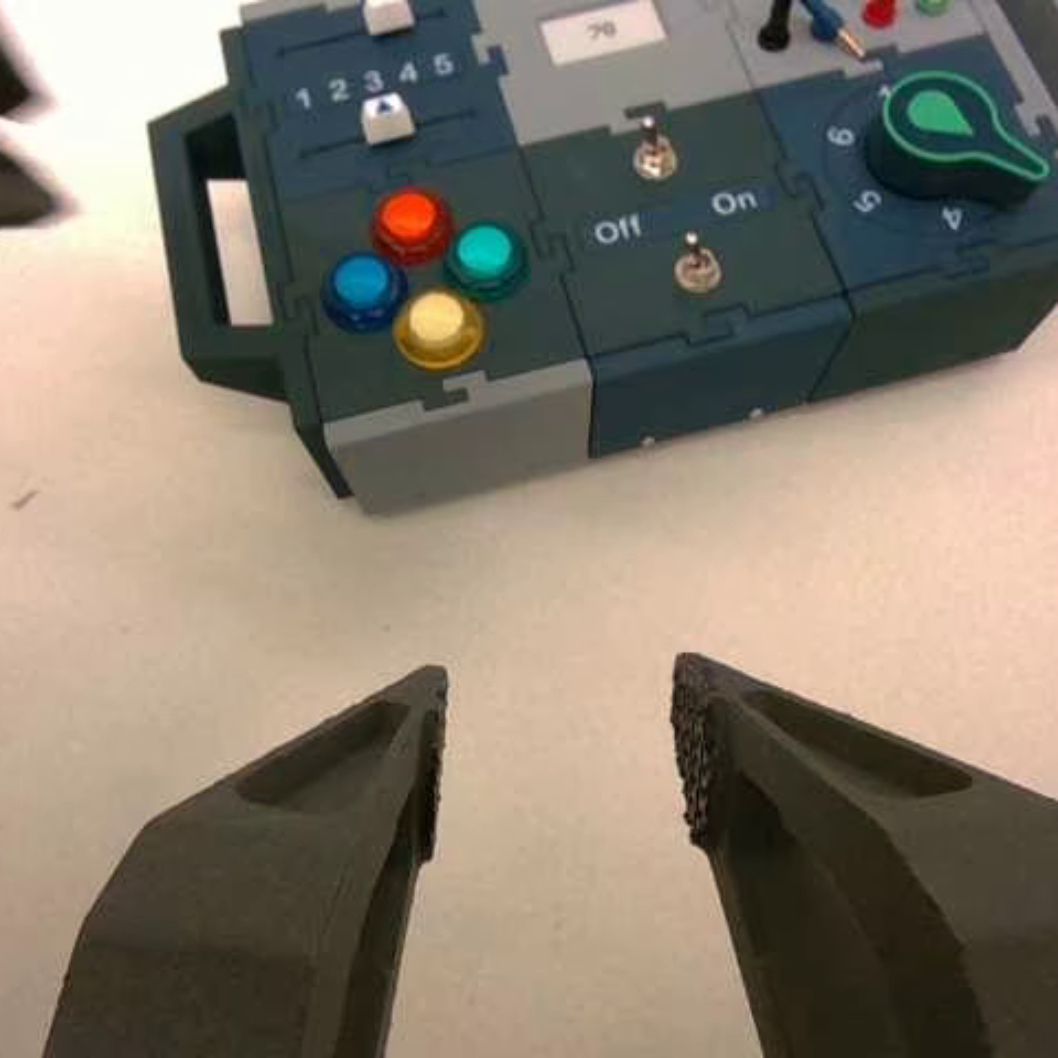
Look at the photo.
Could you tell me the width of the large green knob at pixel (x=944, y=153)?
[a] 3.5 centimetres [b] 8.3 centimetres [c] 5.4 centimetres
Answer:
[c] 5.4 centimetres
